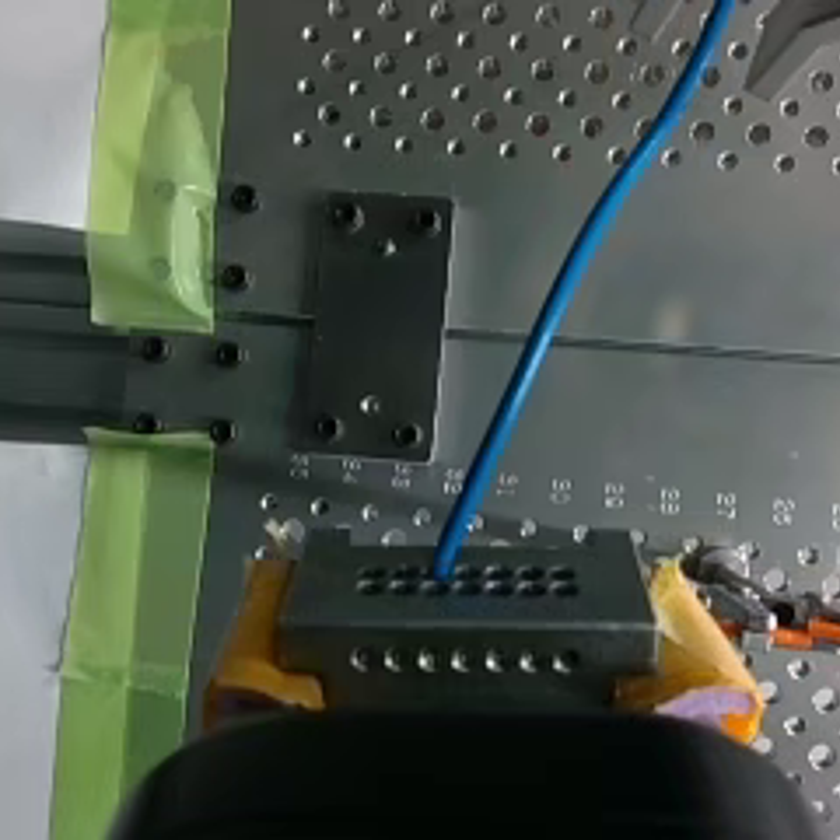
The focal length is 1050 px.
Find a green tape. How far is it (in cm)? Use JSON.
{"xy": [131, 621], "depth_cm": 40.8}
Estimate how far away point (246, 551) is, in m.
0.404
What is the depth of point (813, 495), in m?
0.379
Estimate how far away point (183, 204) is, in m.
0.407
